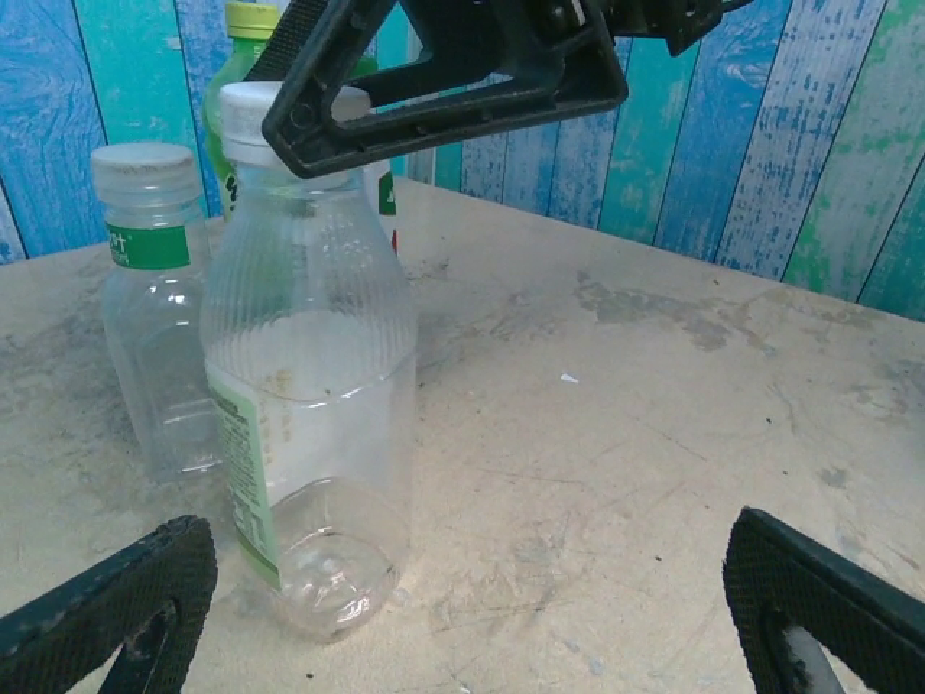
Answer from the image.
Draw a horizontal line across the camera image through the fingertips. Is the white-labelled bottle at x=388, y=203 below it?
No
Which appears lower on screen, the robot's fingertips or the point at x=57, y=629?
The point at x=57, y=629
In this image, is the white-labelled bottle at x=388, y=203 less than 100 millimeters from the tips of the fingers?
No
